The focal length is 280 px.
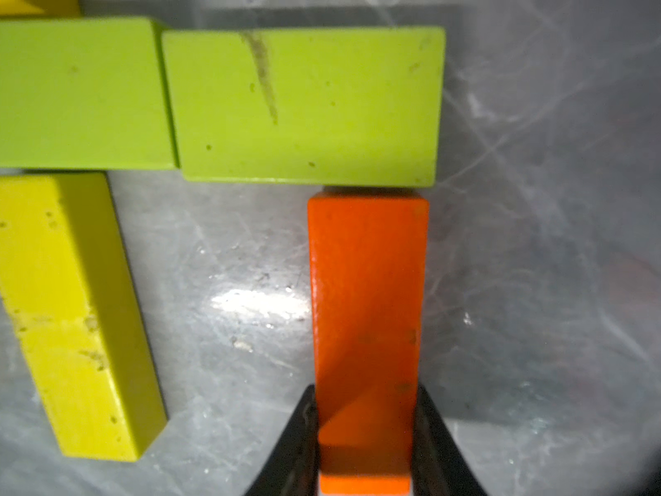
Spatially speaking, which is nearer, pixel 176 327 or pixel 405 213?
pixel 405 213

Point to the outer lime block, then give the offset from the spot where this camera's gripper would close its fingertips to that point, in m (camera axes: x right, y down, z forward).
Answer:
(304,105), offset (-0.014, -0.079, -0.034)

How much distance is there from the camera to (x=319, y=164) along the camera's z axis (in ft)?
0.212

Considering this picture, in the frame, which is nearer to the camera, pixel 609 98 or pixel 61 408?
pixel 609 98

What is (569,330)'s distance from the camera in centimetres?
8.0

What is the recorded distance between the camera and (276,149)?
6.5 centimetres

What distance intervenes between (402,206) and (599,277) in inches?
2.53

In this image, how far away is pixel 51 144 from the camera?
7.3 centimetres

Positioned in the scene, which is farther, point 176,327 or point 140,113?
point 176,327

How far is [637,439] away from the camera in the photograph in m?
0.086

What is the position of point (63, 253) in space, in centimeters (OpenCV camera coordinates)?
(-7.2, 0.1, 8.2)

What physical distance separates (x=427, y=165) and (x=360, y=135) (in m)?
0.016

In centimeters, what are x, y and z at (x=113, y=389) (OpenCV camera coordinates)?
(-6.7, 4.1, 9.4)

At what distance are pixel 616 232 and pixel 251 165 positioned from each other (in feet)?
0.322

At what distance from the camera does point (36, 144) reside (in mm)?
73

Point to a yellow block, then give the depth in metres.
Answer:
(68,313), 0.088 metres

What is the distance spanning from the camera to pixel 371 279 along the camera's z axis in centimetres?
6.8

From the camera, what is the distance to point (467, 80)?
6.7cm

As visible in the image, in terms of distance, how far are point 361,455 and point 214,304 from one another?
0.207 feet
